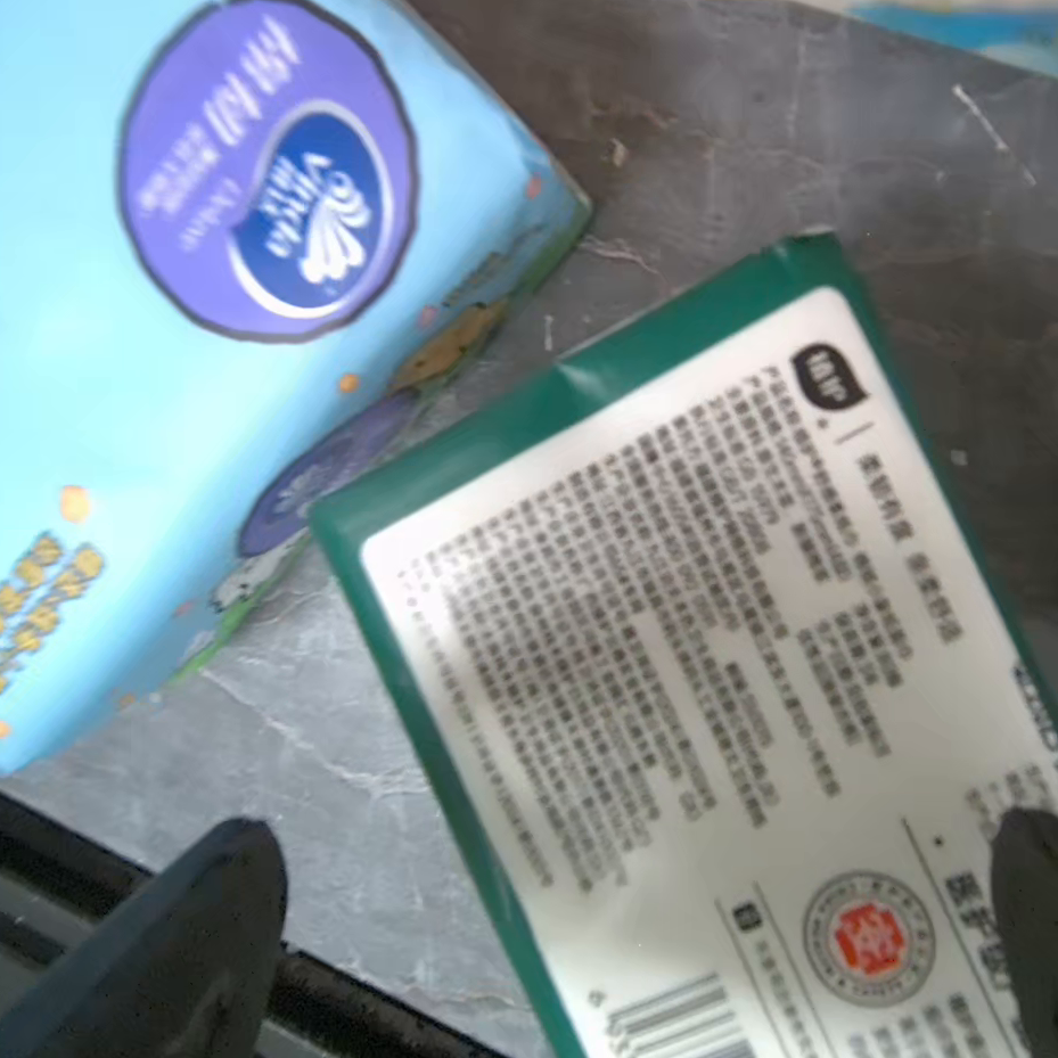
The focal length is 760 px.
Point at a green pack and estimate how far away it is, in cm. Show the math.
Position in the image: (715, 688)
Opposite edges: (472, 872), (1009, 622)
Apparent size = √((1009 − 472)² + (872 − 622)²) = 592 px
Physical size ≈ 8.0 cm
Distance from the camera = focal length × physical size / apparent size = 760 × 8.0 / 592 = 10.3 cm
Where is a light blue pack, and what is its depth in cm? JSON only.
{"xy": [154, 213], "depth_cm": 11.5}
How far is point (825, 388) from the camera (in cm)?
10.2
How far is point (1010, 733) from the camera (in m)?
0.099
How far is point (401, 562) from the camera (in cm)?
10.9
